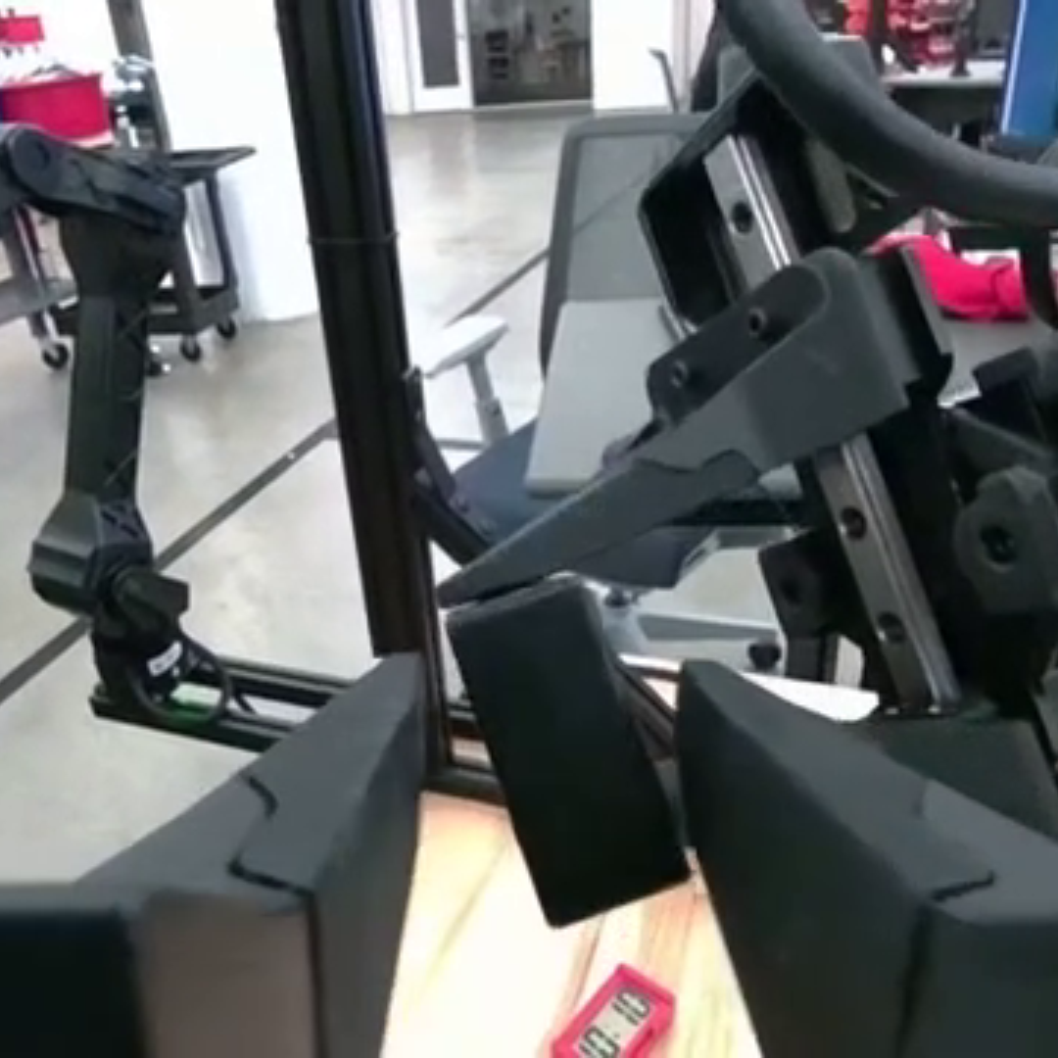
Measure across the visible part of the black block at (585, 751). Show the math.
True size ≈ 4.6 cm
Endpoints: (529, 589), (637, 900)
Size in pixels = √((637 - 529)² + (900 - 589)²) = 329 px
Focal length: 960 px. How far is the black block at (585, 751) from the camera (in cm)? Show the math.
Distance = focal length · true size / size in pixels = 960 · 4.6 / 329 = 13.4 cm
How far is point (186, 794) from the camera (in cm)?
205.1
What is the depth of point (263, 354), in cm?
473.5
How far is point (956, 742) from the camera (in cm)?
14.7
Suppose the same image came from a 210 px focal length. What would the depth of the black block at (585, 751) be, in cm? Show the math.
Distance = focal length · true size / size in pixels = 210 · 4.6 / 329 = 2.9 cm
